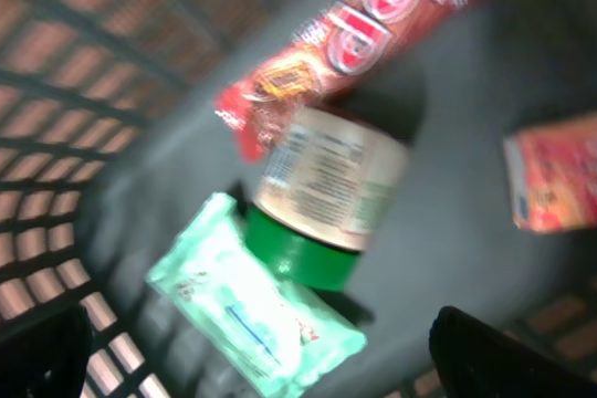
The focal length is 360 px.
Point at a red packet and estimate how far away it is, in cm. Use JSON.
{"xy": [556, 153], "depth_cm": 17.8}
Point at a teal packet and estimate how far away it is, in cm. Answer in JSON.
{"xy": [283, 337], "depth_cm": 21.5}
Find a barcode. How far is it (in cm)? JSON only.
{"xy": [289, 150], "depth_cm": 17.8}
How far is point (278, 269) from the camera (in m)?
0.18
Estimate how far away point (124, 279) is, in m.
0.27
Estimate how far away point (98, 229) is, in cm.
26.8
